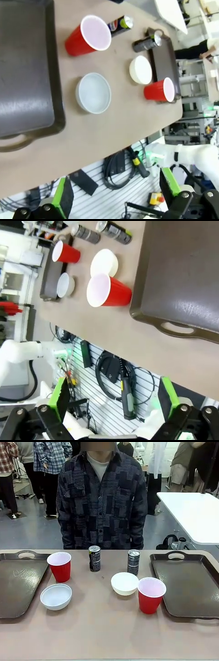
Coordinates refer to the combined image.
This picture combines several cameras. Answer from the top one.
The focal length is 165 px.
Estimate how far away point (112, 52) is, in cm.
60.3
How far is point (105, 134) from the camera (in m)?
0.582
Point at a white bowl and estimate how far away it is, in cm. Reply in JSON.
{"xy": [94, 92], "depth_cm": 50.5}
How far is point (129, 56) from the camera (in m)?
0.675
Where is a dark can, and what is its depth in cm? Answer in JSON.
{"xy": [120, 24], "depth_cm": 47.9}
